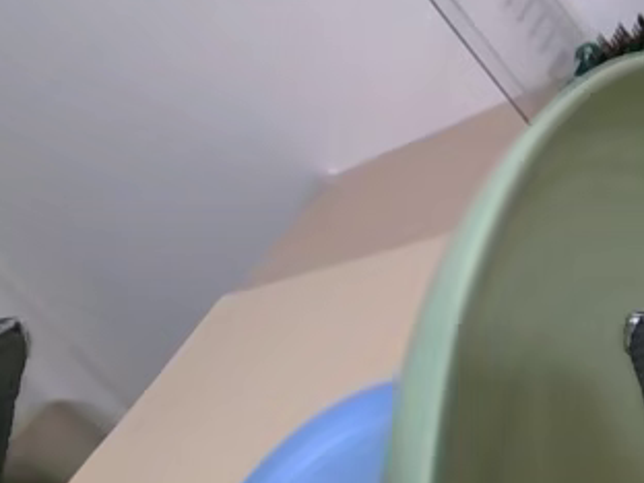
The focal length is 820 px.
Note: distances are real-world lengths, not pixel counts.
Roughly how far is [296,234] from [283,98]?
152 mm

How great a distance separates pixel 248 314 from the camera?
0.783m

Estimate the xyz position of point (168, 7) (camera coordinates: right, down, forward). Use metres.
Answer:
(-0.169, -0.256, 0.899)

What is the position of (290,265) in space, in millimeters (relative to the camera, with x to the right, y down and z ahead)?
(-33, 24, 815)

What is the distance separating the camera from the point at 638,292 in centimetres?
14.5

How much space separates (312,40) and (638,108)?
716 millimetres

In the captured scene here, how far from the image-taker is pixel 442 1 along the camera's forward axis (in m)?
0.659

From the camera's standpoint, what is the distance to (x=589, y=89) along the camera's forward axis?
134 millimetres

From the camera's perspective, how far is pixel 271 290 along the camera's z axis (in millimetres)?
794

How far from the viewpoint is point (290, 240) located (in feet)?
2.863

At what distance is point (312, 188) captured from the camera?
3.223ft

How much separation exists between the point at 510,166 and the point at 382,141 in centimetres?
77.6

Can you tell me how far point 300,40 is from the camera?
2.774ft

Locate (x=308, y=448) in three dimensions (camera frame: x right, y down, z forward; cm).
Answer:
(-0.8, 12.1, 47.2)

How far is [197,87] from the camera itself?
3.156ft
